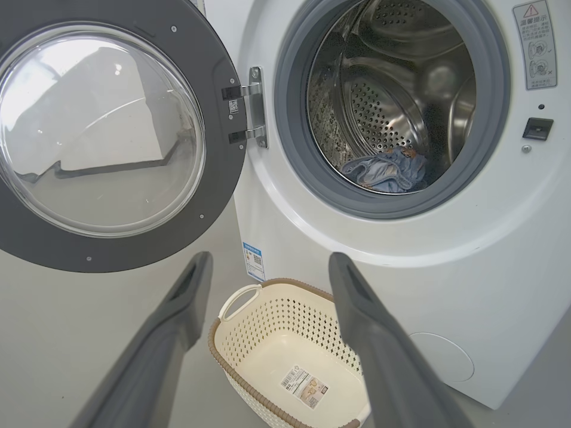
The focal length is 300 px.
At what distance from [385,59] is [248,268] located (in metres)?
0.578

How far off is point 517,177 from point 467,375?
1.038 feet

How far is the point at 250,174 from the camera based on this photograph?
574 millimetres

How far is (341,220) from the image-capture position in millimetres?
510

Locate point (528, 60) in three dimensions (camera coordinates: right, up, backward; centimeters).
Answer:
(22.5, 14.3, -28.0)

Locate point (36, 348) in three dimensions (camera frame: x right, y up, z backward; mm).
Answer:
(-555, -303, -594)

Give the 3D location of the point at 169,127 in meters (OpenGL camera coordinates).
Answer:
(-0.167, 0.125, -0.409)

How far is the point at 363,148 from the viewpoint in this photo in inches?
30.14

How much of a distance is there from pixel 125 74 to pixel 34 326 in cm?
68.0

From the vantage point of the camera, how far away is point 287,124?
1.610 feet

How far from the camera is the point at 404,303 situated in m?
0.476

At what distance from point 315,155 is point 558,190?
1.104 feet

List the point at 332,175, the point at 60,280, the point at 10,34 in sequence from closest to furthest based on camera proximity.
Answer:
the point at 10,34, the point at 332,175, the point at 60,280

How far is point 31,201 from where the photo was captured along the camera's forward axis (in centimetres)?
35.5

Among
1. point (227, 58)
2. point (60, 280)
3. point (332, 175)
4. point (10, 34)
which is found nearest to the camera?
point (10, 34)

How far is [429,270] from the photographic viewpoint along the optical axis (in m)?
0.423

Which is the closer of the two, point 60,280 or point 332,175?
point 332,175

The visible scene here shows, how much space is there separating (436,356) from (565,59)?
421 mm

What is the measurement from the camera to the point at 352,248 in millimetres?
517

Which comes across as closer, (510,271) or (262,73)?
(510,271)

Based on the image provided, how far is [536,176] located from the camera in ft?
1.033

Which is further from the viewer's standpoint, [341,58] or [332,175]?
[341,58]

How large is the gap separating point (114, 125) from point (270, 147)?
259 millimetres
